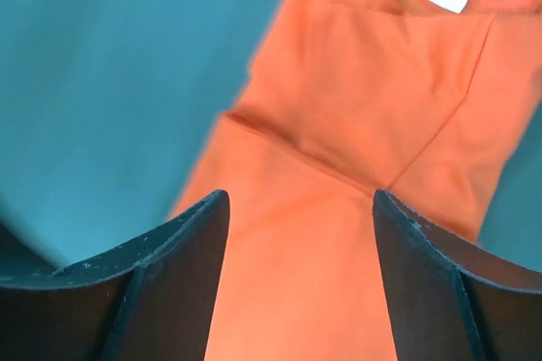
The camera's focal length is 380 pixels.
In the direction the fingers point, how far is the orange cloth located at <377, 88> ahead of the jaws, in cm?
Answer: 12.9
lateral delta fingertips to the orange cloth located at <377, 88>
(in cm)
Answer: right: 5.3
